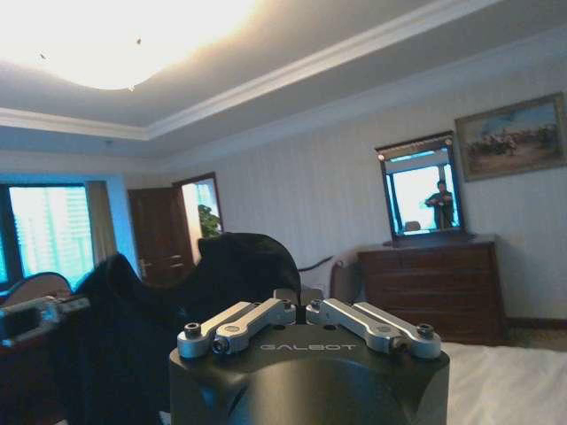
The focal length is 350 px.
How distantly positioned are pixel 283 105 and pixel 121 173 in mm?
2659

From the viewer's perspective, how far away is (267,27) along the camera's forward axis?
228.7 centimetres

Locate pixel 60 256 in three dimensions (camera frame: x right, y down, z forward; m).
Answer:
(-2.905, 0.553, 4.575)

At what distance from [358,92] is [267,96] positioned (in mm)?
995

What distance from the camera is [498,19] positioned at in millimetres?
2461

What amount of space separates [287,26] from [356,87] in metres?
1.32

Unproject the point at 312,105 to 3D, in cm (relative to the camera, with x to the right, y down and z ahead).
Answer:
(35.8, -119.4, 379.7)

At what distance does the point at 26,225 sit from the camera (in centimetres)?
429.4

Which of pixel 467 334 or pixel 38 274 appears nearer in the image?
pixel 467 334

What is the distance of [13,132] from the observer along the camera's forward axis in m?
3.17

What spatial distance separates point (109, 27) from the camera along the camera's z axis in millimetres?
1421

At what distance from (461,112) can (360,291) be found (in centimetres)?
202.1

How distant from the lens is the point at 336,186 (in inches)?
155.49

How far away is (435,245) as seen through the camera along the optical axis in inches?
119.38

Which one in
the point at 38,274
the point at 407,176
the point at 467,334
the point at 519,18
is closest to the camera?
the point at 519,18

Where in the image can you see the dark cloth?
(176, 302)

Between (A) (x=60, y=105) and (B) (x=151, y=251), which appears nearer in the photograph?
(A) (x=60, y=105)

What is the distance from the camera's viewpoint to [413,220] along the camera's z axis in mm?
3502
